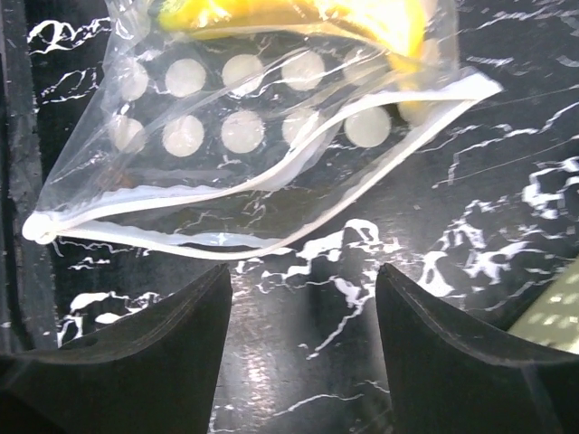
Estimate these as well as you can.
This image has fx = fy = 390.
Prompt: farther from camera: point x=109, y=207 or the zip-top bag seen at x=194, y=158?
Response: The zip-top bag seen at x=194, y=158.

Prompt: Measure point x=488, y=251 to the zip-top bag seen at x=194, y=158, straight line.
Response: Approx. 7.7 inches.

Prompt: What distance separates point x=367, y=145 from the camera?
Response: Approx. 9.9 inches.

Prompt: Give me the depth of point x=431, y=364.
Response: Approx. 3.2 inches.

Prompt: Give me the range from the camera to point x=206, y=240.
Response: Approx. 9.0 inches.

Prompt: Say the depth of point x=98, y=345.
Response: Approx. 3.0 inches.

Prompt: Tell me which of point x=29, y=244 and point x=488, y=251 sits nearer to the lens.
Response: Point x=488, y=251.

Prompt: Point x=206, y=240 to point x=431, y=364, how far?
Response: Approx. 6.6 inches.

